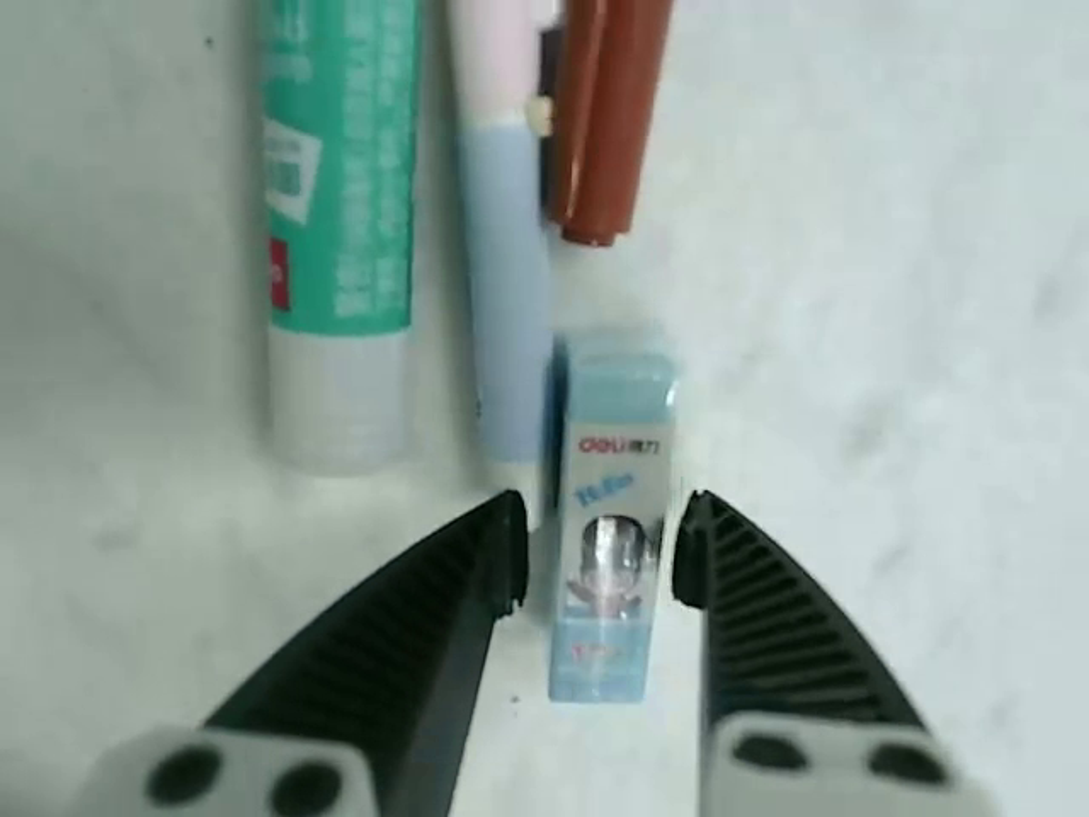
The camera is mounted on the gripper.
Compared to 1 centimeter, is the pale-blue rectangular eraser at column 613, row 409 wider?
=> yes
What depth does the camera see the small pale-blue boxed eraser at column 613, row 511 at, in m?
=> The small pale-blue boxed eraser at column 613, row 511 sits about 0.144 meters away.
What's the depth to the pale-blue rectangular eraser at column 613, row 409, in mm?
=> Close to 137 millimeters.
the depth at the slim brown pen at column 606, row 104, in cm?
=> 11.9 centimeters, roughly.
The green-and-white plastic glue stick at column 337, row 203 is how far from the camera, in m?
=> The green-and-white plastic glue stick at column 337, row 203 sits about 0.120 meters away.
